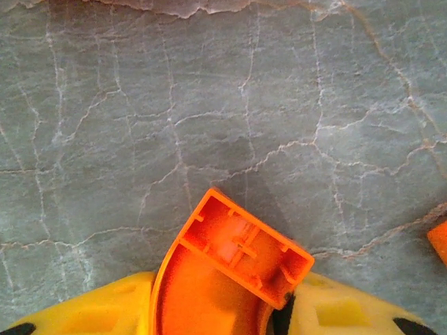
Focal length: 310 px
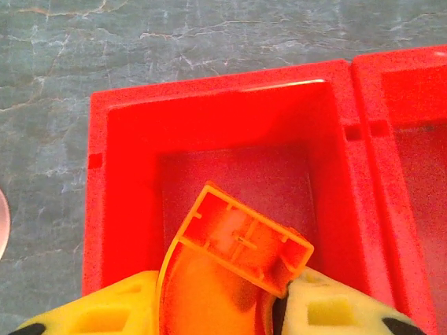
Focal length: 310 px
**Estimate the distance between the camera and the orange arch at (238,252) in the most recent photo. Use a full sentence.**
The depth of the orange arch at (238,252) in the most recent photo is 3.1 in.

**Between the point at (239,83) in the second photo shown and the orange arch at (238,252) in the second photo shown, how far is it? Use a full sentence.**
The vector from the orange arch at (238,252) in the second photo shown to the point at (239,83) in the second photo shown has a length of 3.3 in.

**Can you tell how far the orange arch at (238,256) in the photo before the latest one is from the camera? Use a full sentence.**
From the lens, the orange arch at (238,256) in the photo before the latest one is about 3.2 in away.

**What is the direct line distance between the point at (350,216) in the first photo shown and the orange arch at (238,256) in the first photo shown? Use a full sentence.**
A string stretched from the point at (350,216) in the first photo shown to the orange arch at (238,256) in the first photo shown would measure 1.5 in.

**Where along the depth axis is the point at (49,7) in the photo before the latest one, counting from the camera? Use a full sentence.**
The z-distance from the camera to the point at (49,7) in the photo before the latest one is 3.8 in.

